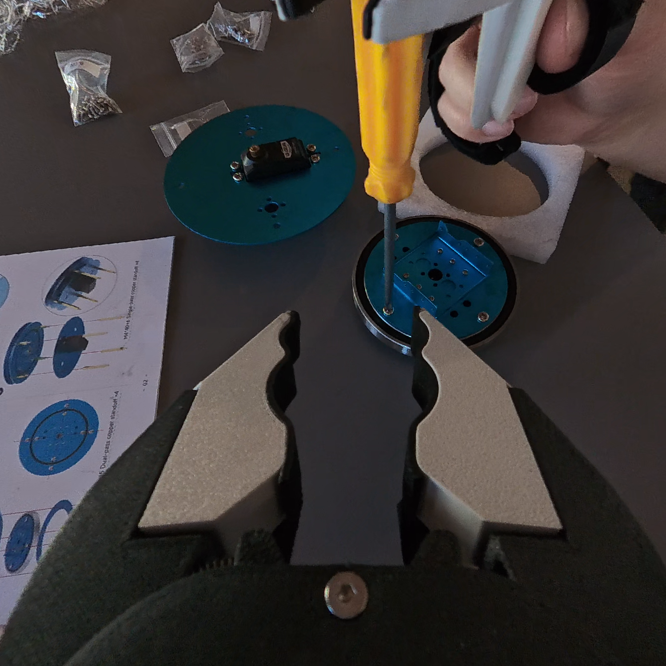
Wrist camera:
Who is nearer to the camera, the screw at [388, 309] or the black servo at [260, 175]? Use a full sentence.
Weighing the screw at [388, 309] against the black servo at [260, 175] for camera distance, the nearer is the screw.
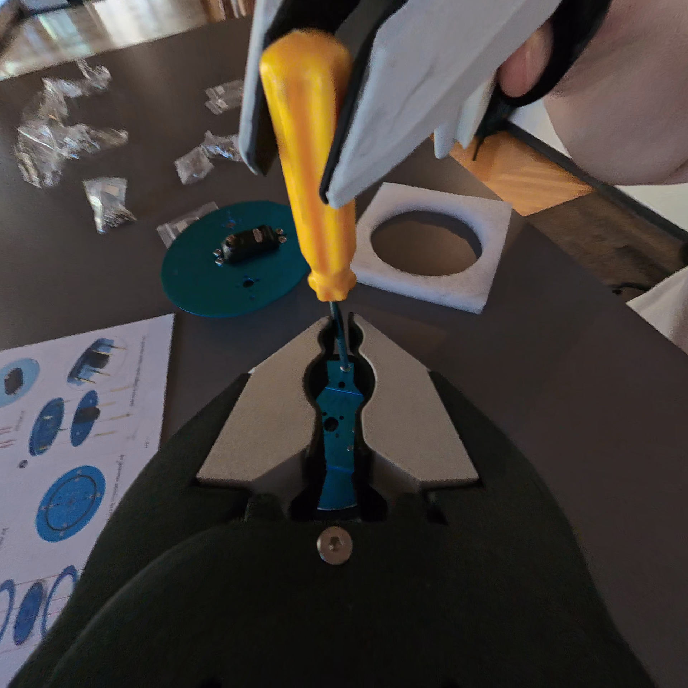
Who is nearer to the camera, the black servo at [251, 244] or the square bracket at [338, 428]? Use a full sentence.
Weighing the black servo at [251, 244] against the square bracket at [338, 428] for camera distance, the nearer is the square bracket.
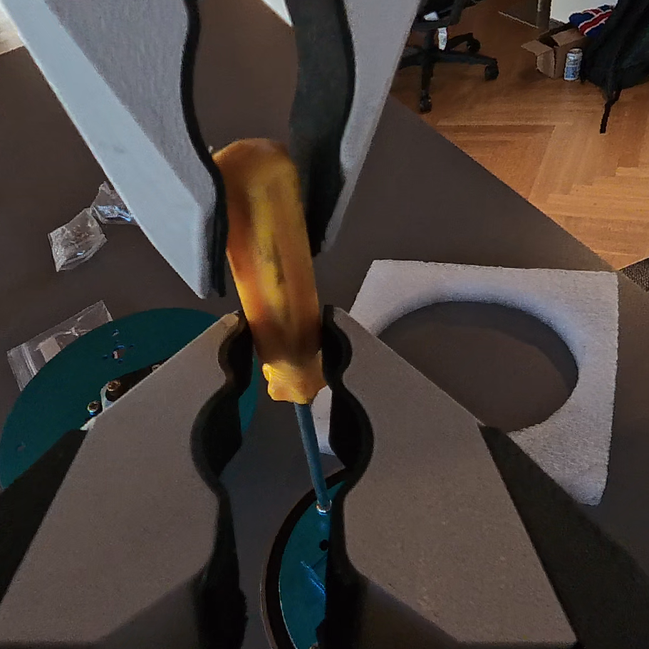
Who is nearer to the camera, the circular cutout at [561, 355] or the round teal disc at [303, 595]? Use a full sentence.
Weighing the circular cutout at [561, 355] against the round teal disc at [303, 595] for camera distance, the nearer is the round teal disc.
